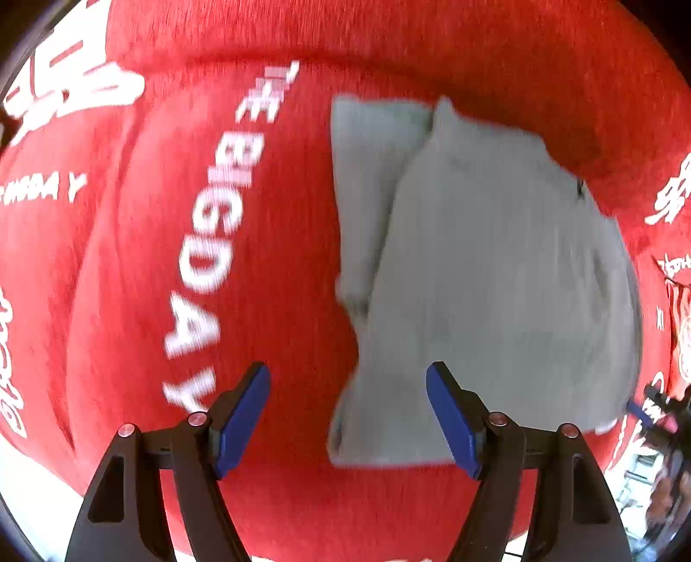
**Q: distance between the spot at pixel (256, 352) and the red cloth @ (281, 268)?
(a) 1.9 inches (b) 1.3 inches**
(a) 1.9 inches

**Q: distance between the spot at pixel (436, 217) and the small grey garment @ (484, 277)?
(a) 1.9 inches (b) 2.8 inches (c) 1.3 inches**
(a) 1.9 inches

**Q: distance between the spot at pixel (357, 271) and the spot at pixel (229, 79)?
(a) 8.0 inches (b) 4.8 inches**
(a) 8.0 inches

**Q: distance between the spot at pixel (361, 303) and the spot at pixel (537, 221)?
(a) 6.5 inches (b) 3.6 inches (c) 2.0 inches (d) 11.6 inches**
(a) 6.5 inches

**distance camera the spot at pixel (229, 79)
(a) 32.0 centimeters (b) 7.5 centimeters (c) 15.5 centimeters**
(c) 15.5 centimeters

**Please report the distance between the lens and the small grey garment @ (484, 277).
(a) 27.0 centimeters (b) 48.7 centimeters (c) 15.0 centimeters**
(c) 15.0 centimeters

